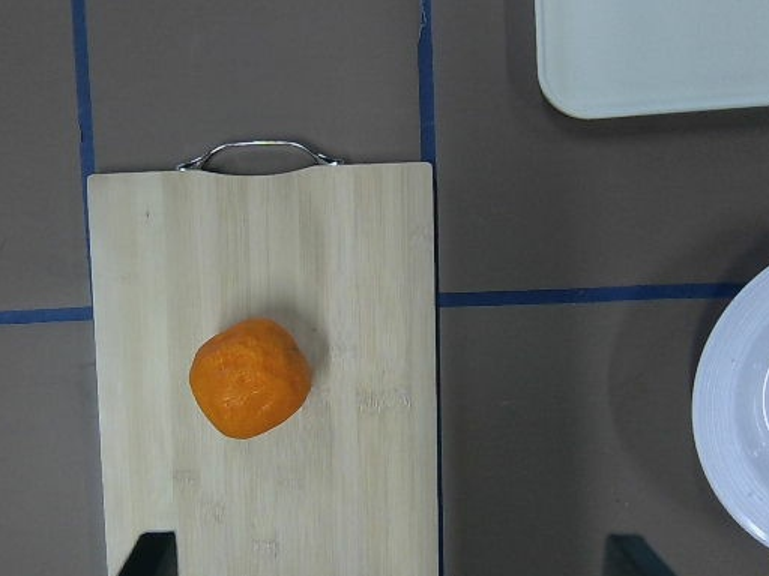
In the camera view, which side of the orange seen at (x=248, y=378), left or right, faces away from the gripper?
left
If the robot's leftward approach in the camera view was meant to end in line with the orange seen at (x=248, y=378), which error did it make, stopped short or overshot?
stopped short
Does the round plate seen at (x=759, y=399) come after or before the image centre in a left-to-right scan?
after
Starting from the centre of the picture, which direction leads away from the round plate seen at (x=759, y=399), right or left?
left
